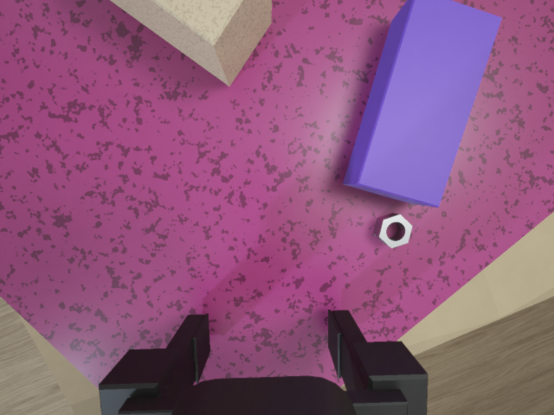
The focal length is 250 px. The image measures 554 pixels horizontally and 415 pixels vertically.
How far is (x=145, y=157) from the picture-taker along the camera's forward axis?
5.27 inches

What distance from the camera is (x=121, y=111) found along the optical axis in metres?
0.13

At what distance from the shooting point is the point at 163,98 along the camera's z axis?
13.1 centimetres

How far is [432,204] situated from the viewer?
11.8cm

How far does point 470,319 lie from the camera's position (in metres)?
0.15

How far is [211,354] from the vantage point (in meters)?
0.15

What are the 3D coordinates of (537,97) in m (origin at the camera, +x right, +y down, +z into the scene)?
(0.143, -0.061, 0.138)

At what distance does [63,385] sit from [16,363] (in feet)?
4.06

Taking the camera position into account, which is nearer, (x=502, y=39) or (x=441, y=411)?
(x=502, y=39)

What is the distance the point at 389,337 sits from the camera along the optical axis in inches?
5.86

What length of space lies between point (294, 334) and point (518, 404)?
149.0cm

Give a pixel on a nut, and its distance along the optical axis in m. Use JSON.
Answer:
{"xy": [400, 233], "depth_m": 0.139}

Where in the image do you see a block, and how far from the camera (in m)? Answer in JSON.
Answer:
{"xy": [421, 100], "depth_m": 0.113}

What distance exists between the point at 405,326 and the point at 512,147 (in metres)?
0.12

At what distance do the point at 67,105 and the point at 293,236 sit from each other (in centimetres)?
13.6

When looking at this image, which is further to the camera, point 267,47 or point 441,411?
point 441,411

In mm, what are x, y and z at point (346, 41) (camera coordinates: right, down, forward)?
(36, -87, 132)

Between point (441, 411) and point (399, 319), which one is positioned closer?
point (399, 319)

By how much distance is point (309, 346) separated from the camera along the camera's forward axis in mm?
147
